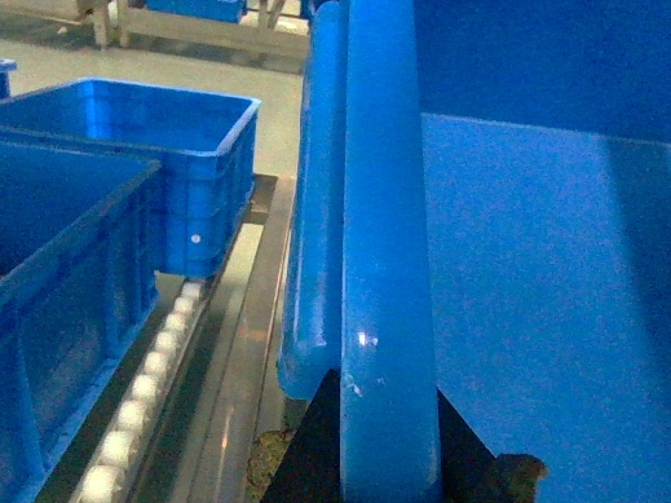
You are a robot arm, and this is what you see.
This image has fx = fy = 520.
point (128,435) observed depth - 0.425 m
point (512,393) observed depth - 0.246 m
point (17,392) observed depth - 0.320 m
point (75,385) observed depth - 0.413 m
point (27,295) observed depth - 0.319 m
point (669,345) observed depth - 0.269 m
